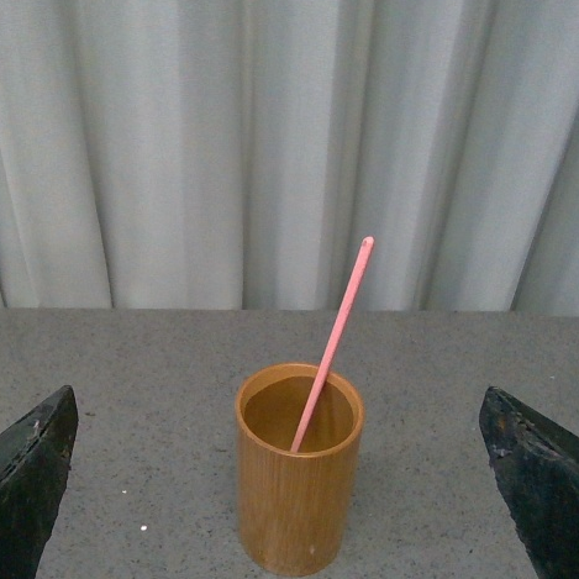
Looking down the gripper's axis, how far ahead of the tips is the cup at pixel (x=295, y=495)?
11.6 centimeters
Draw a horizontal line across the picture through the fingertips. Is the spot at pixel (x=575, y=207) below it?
no
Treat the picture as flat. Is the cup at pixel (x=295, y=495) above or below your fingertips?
below
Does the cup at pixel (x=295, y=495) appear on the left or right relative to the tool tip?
right
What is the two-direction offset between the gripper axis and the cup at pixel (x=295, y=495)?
right by 3.2 centimeters, down by 18.5 centimeters
